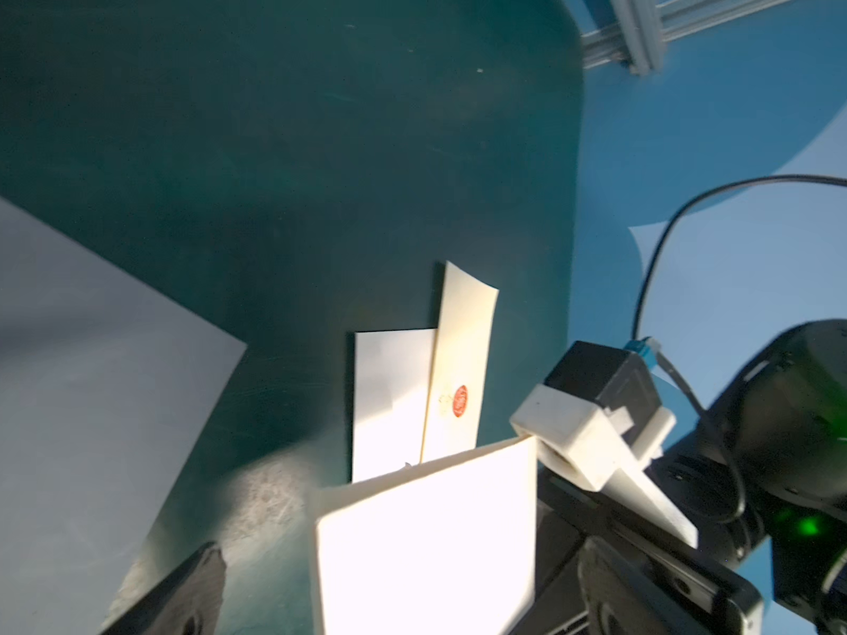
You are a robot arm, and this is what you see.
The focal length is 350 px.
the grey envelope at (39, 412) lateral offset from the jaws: left 12 cm
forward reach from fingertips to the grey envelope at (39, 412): 3 cm
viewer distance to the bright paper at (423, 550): 12 cm
